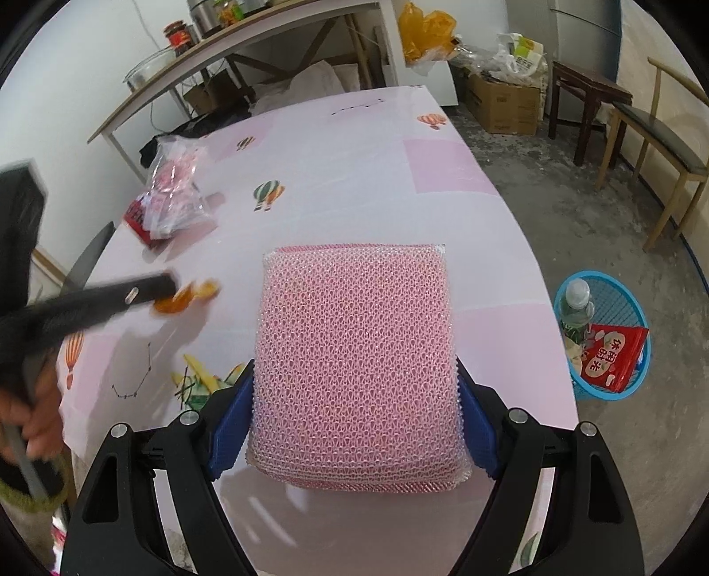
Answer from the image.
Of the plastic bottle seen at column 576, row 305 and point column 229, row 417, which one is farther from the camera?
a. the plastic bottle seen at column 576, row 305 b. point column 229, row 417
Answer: a.
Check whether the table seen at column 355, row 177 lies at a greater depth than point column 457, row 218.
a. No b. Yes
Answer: b.
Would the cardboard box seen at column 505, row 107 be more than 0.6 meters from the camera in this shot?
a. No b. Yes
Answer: b.
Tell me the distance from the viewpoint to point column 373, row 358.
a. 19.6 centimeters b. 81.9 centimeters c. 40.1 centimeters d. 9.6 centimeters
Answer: d.
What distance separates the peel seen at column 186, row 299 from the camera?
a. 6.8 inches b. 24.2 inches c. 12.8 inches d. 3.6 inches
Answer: a.
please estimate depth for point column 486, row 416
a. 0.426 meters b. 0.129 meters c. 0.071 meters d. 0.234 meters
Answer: c.
